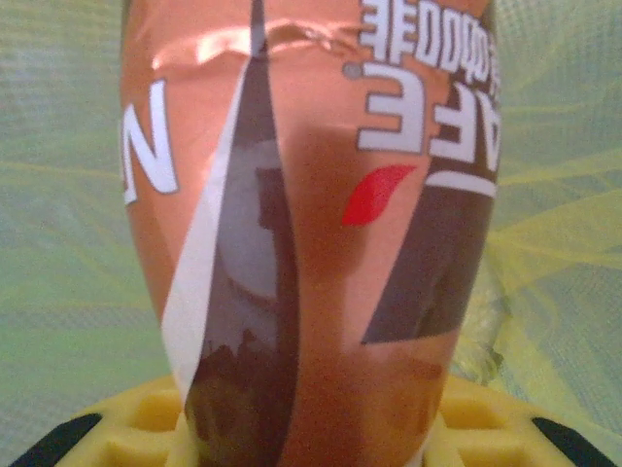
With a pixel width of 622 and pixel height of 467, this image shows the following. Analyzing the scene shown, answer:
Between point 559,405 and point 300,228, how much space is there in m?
0.234

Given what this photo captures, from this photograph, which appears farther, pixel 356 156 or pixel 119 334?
pixel 119 334

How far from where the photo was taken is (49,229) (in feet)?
0.386

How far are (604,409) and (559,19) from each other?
6.83 inches

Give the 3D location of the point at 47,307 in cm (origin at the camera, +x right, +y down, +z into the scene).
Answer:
(-8.7, 2.5, 12.2)

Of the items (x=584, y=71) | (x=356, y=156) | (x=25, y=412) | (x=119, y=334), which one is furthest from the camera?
(x=119, y=334)

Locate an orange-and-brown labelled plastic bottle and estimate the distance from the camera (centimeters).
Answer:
[311, 195], 4.4 centimeters

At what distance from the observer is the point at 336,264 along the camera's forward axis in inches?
1.78

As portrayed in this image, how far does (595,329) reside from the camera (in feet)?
0.640

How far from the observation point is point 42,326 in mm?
120

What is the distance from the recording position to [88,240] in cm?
13.6

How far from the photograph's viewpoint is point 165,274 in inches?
1.99

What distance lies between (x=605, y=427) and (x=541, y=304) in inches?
3.24

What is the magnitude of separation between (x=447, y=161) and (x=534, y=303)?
24.7cm

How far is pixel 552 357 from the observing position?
22.9 centimetres

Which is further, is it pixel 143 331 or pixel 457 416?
pixel 143 331

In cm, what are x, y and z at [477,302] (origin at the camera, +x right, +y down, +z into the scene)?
(13.1, 5.8, 30.4)

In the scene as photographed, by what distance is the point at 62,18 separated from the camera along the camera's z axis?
93mm
